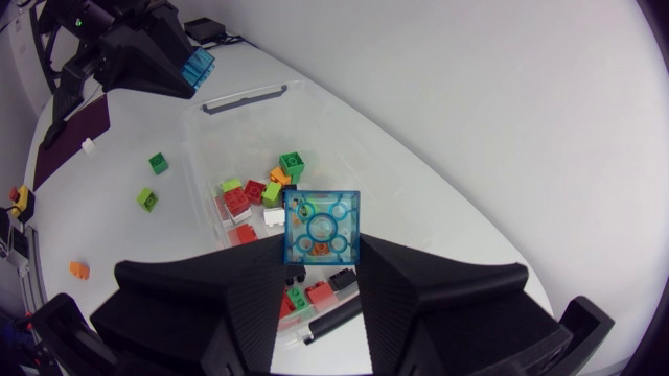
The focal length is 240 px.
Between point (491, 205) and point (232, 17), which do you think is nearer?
point (491, 205)

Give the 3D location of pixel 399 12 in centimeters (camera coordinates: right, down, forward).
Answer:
(14.8, -32.6, 37.4)

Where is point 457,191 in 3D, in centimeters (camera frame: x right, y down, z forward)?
(29.9, 3.5, 47.9)

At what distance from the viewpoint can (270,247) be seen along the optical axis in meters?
0.077

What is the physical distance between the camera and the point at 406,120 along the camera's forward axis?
51.6 cm

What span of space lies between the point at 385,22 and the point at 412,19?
6.5 centimetres

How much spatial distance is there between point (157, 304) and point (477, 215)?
559 millimetres

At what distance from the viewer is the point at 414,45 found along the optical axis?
399mm

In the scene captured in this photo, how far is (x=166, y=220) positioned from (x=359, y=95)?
0.513m

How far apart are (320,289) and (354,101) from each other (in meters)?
0.470

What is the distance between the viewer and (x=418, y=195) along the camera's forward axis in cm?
45.4

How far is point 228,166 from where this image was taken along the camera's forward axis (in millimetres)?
373

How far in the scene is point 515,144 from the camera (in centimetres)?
34.1

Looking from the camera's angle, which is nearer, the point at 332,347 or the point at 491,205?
the point at 332,347

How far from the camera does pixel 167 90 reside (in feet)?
0.488

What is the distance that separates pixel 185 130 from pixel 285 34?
0.554 meters

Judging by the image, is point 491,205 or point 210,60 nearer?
point 210,60

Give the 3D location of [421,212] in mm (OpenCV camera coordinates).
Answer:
(187, 71, 431)

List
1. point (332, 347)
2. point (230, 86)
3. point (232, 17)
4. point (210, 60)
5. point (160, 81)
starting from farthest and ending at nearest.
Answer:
point (232, 17), point (230, 86), point (332, 347), point (210, 60), point (160, 81)

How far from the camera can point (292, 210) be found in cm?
9.7

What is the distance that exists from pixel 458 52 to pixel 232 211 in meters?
0.471

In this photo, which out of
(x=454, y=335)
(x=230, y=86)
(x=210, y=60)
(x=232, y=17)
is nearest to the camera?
(x=454, y=335)

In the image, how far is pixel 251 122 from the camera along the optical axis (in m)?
0.328
